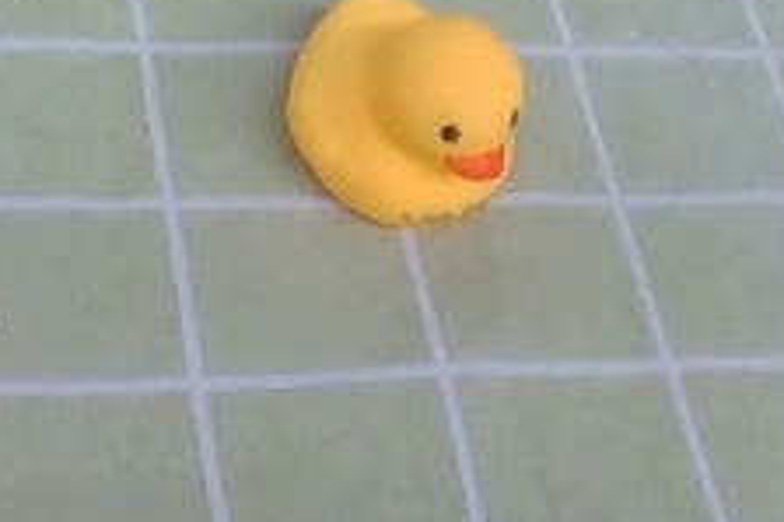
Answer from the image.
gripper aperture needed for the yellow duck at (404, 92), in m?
0.049 metres
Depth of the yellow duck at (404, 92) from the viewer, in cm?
40.4 centimetres
